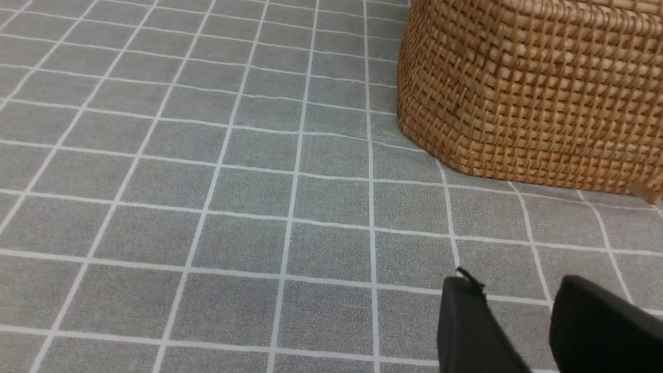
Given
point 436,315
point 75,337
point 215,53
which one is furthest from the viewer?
point 215,53

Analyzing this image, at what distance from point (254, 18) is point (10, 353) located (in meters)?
0.33

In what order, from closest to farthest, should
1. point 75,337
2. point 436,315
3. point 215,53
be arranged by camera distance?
point 75,337 < point 436,315 < point 215,53

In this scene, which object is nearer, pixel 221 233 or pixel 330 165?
pixel 221 233

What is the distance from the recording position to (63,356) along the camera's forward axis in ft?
0.63

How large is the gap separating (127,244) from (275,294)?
0.259 feet

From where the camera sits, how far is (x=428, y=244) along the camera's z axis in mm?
262

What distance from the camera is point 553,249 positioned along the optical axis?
10.74 inches

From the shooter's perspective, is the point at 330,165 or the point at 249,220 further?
the point at 330,165

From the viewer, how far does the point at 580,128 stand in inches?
11.01

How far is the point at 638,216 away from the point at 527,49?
0.460ft

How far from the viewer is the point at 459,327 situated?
0.09 metres

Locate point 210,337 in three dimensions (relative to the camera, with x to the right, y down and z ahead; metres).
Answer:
(-0.055, 0.064, 0.206)

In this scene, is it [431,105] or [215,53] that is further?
[215,53]

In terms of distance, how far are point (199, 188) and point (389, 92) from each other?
0.575 ft

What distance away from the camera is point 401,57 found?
1.254 feet

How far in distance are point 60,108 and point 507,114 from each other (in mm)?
280

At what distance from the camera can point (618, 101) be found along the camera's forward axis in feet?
0.88

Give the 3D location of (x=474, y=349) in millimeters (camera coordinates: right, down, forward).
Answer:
(24, 27, 81)

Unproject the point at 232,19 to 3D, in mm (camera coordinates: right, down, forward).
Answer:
(-92, -155, 420)

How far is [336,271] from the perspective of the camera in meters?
0.24

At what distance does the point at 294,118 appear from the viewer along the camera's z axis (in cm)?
32.9

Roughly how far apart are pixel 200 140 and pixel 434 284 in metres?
0.17
